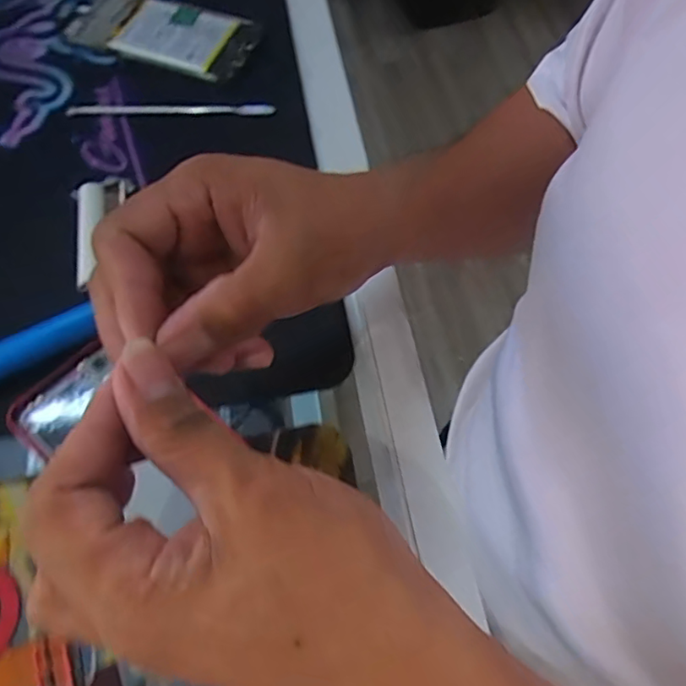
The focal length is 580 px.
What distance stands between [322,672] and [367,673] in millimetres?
13

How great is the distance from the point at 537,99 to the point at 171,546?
33.9 centimetres

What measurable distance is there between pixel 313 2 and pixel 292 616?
0.50 metres

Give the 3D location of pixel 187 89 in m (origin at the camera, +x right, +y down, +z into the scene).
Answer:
(-0.112, -0.183, 0.414)

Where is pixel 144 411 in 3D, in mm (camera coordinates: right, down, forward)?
(-62, 21, 180)

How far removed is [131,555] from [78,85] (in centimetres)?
38.3

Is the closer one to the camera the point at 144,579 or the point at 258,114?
the point at 144,579

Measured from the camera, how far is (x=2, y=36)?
0.43 meters

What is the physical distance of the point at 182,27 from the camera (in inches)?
17.47

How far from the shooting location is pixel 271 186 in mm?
223

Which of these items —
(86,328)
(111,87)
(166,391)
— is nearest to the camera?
(166,391)

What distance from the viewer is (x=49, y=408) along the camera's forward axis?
1.028ft

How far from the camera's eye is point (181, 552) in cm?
16.7

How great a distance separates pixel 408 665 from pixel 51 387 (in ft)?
0.80

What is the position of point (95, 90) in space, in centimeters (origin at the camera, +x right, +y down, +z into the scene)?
(-18.3, -18.7, 42.5)

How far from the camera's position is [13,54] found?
426 mm

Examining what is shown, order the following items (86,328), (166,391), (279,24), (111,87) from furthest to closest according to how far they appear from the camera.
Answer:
(279,24)
(111,87)
(86,328)
(166,391)

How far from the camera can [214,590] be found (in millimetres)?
157

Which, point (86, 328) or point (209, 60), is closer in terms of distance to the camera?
point (86, 328)

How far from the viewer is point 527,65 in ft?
7.66

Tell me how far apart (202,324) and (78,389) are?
16.0 cm

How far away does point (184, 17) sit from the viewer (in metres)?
0.45

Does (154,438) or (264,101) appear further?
(264,101)
